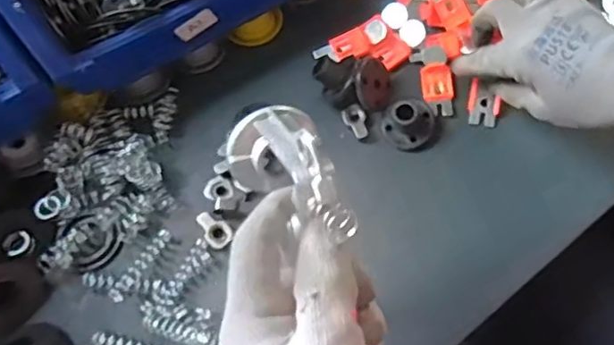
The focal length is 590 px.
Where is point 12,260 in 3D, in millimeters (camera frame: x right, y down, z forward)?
(-185, 53, 456)

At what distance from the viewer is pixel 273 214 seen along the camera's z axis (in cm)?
28.3

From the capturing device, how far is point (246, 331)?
0.27 meters

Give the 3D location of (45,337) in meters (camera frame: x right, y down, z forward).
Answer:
(-0.158, 0.100, 0.444)

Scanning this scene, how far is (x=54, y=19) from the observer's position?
451mm

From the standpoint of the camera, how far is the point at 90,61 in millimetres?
439

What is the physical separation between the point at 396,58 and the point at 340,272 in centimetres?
27.9

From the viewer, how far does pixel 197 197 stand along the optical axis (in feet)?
1.55

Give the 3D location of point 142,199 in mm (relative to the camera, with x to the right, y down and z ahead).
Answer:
(-111, 16, 469)

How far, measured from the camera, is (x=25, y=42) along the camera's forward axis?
418mm

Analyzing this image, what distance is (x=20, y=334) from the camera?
0.44 m

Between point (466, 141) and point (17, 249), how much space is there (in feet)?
1.05

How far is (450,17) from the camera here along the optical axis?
0.48 meters

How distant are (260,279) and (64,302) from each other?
0.761ft

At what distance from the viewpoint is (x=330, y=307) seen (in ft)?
0.79

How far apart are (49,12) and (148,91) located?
0.09 metres
